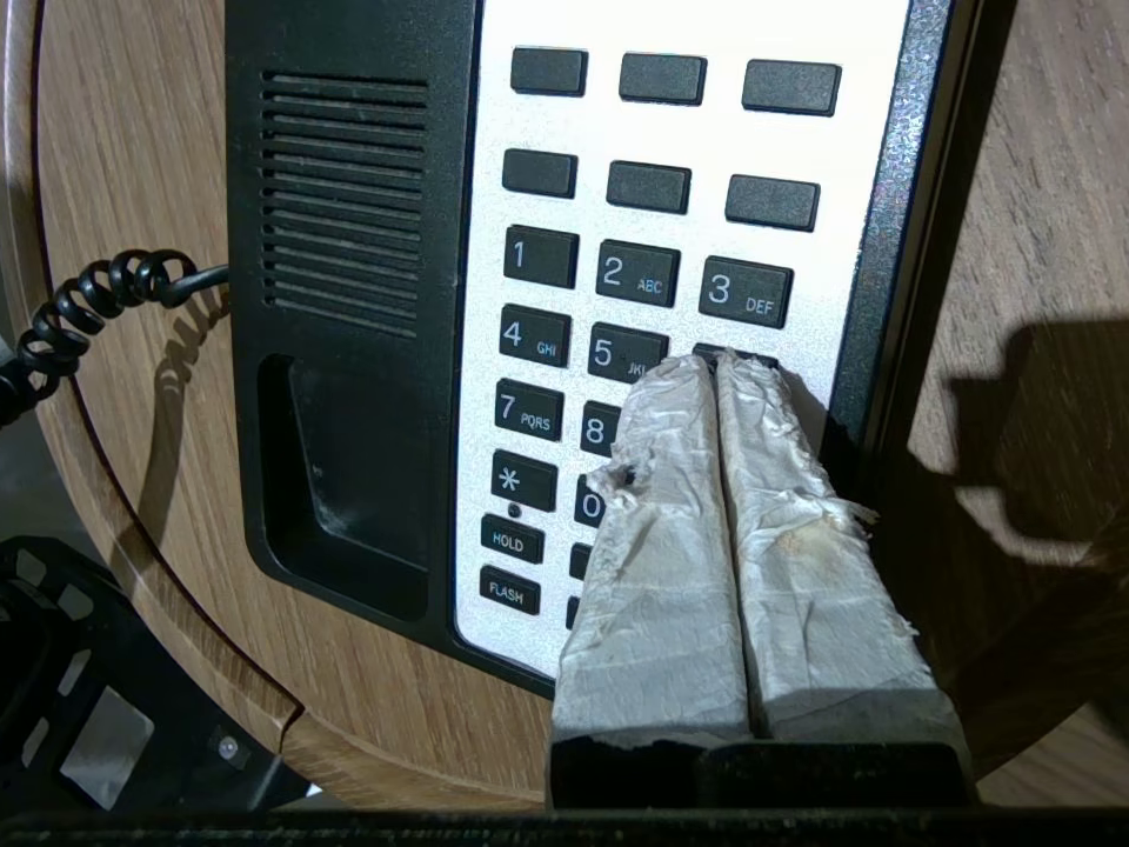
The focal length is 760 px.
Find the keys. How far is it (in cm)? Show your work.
Location: (619, 272)
Edge pixels: (633, 302), (642, 245)
Apparent size = sqrt((642 - 633)**2 + (302 - 245)**2) = 58 px
True size ~ 1.0 cm
Depth = focal length * true size / apparent size = 760 * 1.0 / 58 = 13.1 cm
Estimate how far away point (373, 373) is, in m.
0.17
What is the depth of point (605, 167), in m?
0.14
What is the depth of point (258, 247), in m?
0.17
